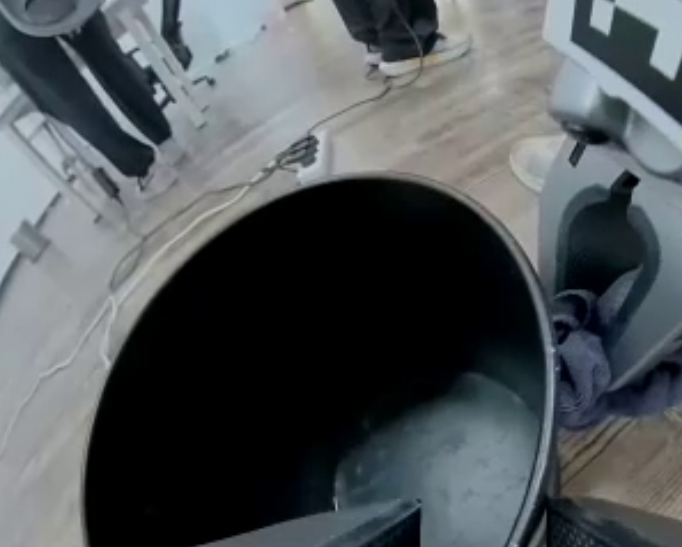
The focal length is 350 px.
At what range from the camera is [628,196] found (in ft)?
0.352

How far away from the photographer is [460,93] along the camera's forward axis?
0.791m

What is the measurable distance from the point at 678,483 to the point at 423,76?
3.609 feet

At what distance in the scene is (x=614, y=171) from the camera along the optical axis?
0.105 metres

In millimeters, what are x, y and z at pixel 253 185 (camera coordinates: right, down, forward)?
(-229, -227, 952)

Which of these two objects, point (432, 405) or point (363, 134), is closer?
point (432, 405)

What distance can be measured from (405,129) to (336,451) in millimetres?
713

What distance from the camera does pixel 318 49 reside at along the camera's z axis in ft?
6.295

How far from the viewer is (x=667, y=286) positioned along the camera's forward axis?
0.279 ft

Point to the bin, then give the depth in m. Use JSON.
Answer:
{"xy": [285, 355], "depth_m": 0.245}

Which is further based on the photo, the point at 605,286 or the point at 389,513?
the point at 605,286

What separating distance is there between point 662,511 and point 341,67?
5.416 feet

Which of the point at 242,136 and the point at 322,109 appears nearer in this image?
the point at 322,109

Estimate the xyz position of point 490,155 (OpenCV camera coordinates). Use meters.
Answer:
(0.249, -0.221, 0.574)

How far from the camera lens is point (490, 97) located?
0.715 m

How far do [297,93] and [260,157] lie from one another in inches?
19.97

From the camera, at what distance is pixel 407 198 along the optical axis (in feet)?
0.535

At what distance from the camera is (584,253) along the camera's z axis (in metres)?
0.138
